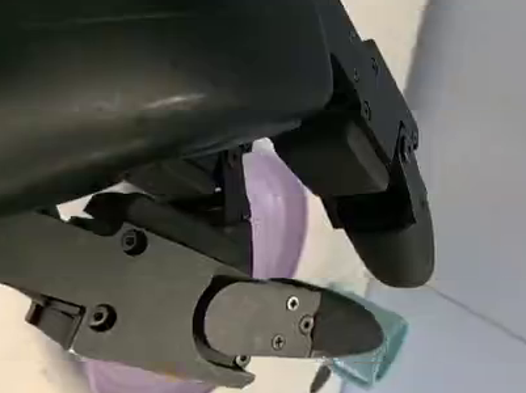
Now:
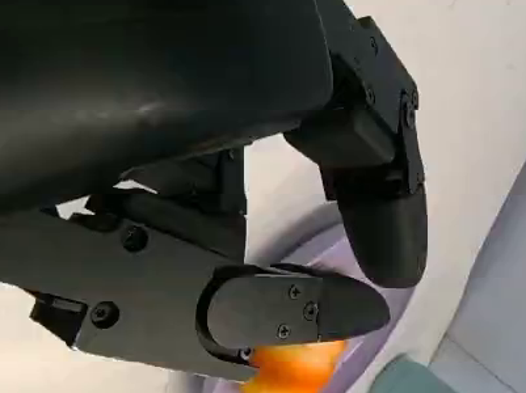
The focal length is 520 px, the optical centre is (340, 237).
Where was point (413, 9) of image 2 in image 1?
out of view
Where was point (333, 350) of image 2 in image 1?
hidden
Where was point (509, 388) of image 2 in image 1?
[442, 297]
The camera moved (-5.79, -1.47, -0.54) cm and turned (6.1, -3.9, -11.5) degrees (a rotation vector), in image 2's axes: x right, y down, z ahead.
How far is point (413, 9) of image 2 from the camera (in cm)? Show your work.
Match in image 1: out of view, so can't triangulate
Estimated depth ≈ 25.6 cm
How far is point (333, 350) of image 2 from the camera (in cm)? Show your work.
Match in image 1: hidden, so can't triangulate
Estimated depth ≈ 29.9 cm
